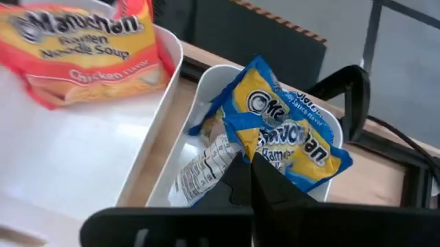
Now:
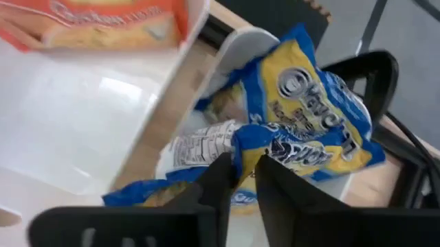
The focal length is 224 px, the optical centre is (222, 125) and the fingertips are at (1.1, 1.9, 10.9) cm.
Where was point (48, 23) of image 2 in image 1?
[68, 86]
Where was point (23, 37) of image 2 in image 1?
[52, 99]
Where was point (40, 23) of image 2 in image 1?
[63, 87]
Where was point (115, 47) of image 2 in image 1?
[119, 96]
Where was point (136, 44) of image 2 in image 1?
[135, 91]
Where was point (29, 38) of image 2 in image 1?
[56, 98]
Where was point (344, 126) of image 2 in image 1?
[310, 135]
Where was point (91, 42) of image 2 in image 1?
[100, 95]
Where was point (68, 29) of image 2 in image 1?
[82, 87]
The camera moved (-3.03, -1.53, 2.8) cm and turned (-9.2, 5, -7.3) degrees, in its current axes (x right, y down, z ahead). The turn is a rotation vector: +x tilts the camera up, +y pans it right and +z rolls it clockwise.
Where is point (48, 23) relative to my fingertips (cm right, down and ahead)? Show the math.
Same point in image 1: (68, 86)
Lens distortion: small, but the shift is too small to rely on once the turn is undone
Depth by eye ≈ 14.7 cm
Right of the camera ≈ -11.6 cm
Down from the camera ≈ -6.8 cm
Offset = (right, down, depth) - fingertips = (-11.6, -6.8, 14.7) - (1.1, 1.9, 10.9) = (-12.7, -8.7, 3.8) cm
Is that point where the fingertips would close? no
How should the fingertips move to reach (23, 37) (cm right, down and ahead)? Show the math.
Same point in image 1: (52, 99)
Lens distortion: small
With the camera's turn undone = (52, 99) rotated by (9.2, -5, 7.3) degrees = (18, 32)
Disparity in x = 18 - 23 = -5 px, too small to triangulate
Depth by eye ≈ 15.5 cm
Right of the camera ≈ -14.0 cm
Down from the camera ≈ -6.2 cm
Offset = (right, down, depth) - fingertips = (-14.0, -6.2, 15.5) - (1.1, 1.9, 10.9) = (-15.1, -8.1, 4.6) cm
Is that point where the fingertips would close? no
